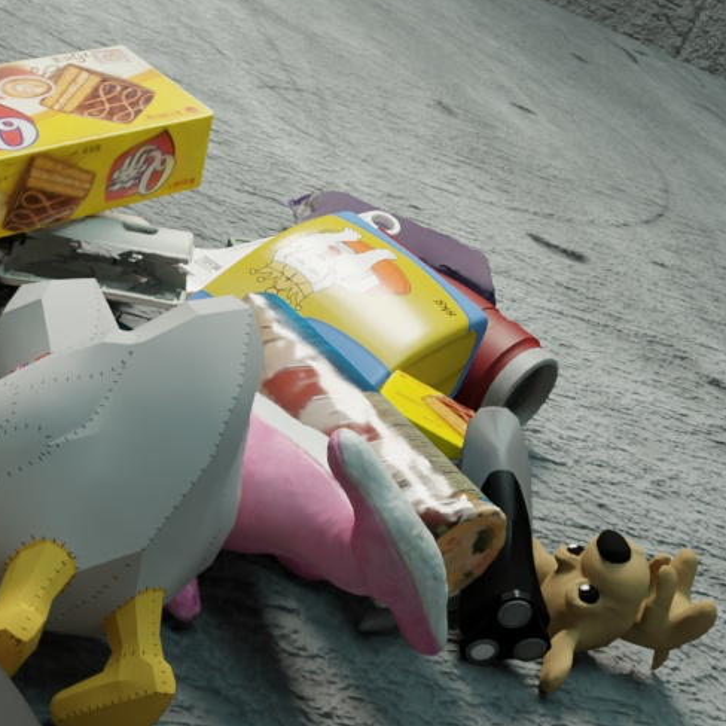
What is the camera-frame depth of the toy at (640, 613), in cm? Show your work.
Edges: (548, 611), (717, 612)
Actual size across the view ≈ 10.9 cm
Apparent size = √((717 − 548)² + (612 − 611)²) = 169 px
Focal length ≈ 1370 px
Depth = focal length × actual size / apparent size = 1370 × 10.9 / 169 = 88.4 cm
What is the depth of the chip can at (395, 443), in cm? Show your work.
Edges: (246, 300), (492, 562)
Actual size across the view ≈ 22.0 cm
Apparent size = √((492 − 246)² + (562 − 300)²) = 359 px
Depth = focal length × actual size / apparent size = 1370 × 22.0 / 359 = 84.0 cm
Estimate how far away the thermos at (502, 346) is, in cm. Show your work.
Edges: (396, 222), (532, 418)
Actual size across the view ≈ 19.8 cm
Apparent size = √((532 − 396)² + (418 − 222)²) = 239 px
Depth = focal length × actual size / apparent size = 1370 × 19.8 / 239 = 113.5 cm
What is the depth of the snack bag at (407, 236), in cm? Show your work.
Edges: (293, 198), (495, 285)
Actual size across the view ≈ 20.1 cm
Apparent size = √((495 − 293)² + (285 − 198)²) = 220 px
Depth = focal length × actual size / apparent size = 1370 × 20.1 / 220 = 125.2 cm
